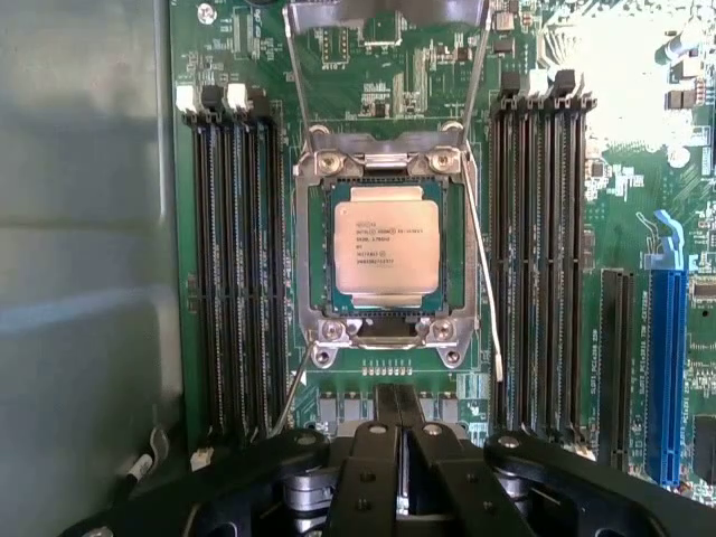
depth from camera for the green motherboard at (369, 90)
=> about 7.2 inches
depth from camera for point (134, 102)
=> about 6.5 inches
depth from camera for point (627, 320)
=> about 7.0 inches
